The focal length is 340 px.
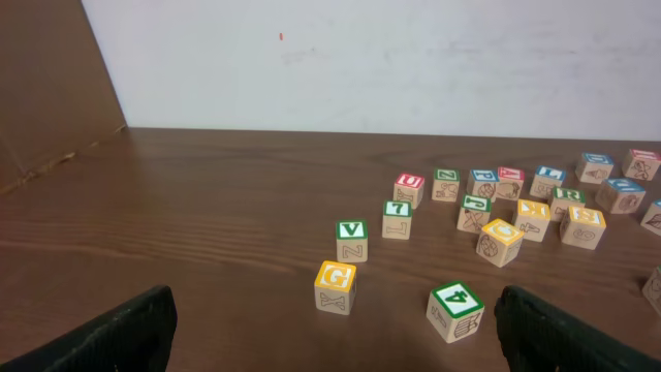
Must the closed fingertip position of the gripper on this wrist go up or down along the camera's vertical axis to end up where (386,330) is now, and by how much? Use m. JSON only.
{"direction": "down", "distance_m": 0.084}

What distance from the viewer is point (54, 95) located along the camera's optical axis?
549 millimetres

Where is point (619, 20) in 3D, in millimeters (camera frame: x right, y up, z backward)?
(412, 239, -479)

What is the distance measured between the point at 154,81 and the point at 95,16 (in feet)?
0.460

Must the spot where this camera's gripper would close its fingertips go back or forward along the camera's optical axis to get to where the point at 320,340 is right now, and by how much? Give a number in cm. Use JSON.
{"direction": "forward", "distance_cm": 17.2}

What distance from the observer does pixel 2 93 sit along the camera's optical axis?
0.477 meters

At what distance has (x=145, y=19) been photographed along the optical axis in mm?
585

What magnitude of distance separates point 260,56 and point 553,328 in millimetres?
602

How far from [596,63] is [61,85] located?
865 millimetres

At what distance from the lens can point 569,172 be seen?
1.562 feet

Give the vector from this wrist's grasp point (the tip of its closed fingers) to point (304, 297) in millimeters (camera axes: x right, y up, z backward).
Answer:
(-25, -67, -210)

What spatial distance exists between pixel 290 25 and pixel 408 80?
0.216 metres

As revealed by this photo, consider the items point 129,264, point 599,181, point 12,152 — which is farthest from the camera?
point 12,152

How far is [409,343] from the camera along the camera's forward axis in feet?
0.863

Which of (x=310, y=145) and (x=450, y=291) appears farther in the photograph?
(x=310, y=145)

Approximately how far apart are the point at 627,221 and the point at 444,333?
28.4cm

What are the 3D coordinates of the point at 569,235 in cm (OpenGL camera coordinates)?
(24.5, -5.0, -34.4)

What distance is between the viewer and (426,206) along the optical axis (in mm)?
417

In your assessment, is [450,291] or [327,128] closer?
[450,291]

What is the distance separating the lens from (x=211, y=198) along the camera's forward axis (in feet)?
1.477

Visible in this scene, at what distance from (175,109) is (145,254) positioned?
1.304 ft

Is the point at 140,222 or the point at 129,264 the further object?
the point at 140,222

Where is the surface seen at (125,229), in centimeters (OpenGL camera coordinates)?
(-24.9, -5.2, -39.9)

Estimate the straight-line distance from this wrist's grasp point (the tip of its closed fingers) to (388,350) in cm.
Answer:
19.4

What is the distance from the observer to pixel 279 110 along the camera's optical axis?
0.631 metres

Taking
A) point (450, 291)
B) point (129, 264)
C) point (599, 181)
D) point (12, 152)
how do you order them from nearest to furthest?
point (450, 291) < point (129, 264) < point (599, 181) < point (12, 152)

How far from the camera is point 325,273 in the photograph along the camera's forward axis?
288 mm
